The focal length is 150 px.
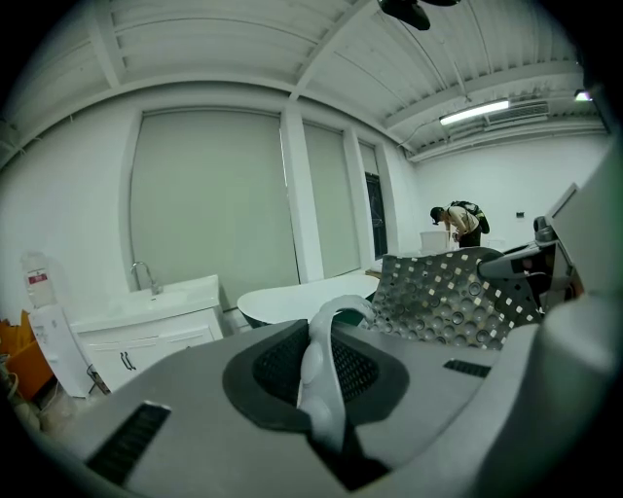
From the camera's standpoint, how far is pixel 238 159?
126.2 centimetres

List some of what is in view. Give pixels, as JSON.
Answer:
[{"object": "bath mat", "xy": [448, 297]}]

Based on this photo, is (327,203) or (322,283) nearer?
(322,283)

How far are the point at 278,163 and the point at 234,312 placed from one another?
1596 millimetres

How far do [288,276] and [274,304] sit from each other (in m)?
0.419

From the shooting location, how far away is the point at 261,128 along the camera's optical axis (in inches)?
53.36

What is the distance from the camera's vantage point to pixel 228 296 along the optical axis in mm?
1250

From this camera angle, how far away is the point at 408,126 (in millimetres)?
2101

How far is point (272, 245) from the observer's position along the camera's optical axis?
1481 mm

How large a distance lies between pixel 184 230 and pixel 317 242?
1285 millimetres

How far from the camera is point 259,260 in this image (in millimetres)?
1412

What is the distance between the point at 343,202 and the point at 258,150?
1249 millimetres

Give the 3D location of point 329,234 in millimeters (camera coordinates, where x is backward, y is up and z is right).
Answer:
(-1844, 176, 228)

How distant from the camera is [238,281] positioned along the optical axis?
1301mm

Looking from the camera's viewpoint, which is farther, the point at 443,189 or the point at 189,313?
the point at 443,189

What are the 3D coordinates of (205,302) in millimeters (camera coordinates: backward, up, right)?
(-631, -275, -534)

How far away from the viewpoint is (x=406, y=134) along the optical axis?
233.1 centimetres

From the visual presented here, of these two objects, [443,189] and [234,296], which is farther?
[443,189]
